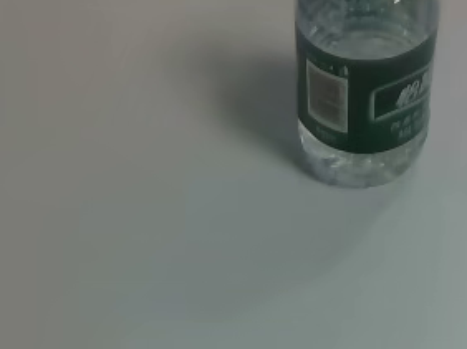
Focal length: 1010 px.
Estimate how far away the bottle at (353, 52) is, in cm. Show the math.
Physical span ≈ 4.9 cm
Endpoints: (295, 52), (433, 52)
Span in the image = 433 - 295 = 138 px
Depth = focal length × physical span / span in the image = 1010 × 4.9 / 138 = 35.9 cm
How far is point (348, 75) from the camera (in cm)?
35.9
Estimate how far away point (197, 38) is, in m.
0.470
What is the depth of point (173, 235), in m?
0.396
